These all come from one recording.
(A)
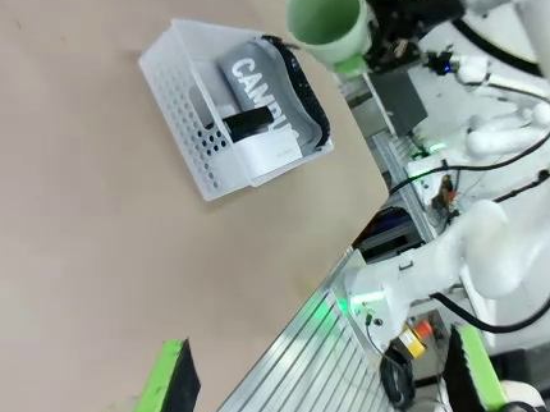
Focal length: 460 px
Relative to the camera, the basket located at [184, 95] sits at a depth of 50.7 centimetres.
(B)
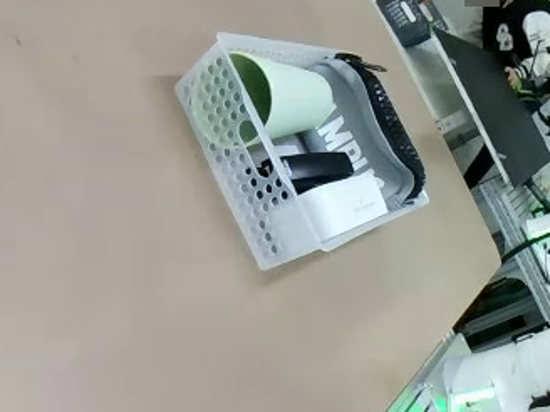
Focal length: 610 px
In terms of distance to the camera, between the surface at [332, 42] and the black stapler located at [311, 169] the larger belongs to the surface at [332, 42].
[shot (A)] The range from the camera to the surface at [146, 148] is 49.4 centimetres.
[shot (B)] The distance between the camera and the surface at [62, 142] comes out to 43.9 centimetres.
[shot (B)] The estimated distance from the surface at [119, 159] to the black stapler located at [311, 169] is 18.9 centimetres.
